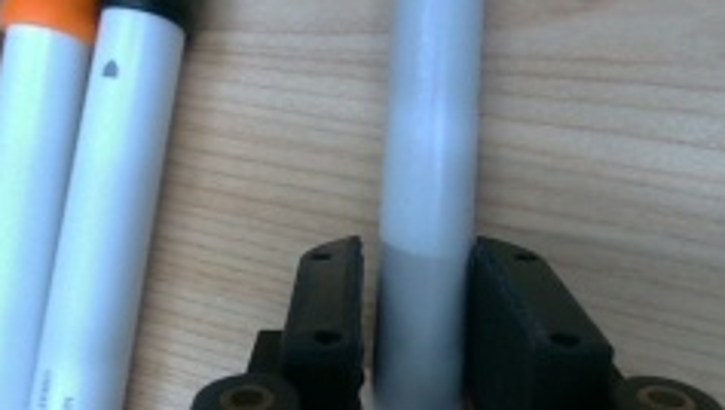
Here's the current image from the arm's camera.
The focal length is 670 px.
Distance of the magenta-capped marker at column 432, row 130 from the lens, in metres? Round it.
In camera coordinates, the magenta-capped marker at column 432, row 130 has a depth of 0.09 m.
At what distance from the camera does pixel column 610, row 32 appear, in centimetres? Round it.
Measured from the camera, pixel column 610, row 32 is 12 cm away.
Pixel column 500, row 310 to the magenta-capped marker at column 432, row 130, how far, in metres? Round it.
From pixel column 500, row 310 to the magenta-capped marker at column 432, row 130 it is 0.03 m.
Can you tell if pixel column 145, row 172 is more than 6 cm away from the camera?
yes
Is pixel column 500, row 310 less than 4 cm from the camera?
no
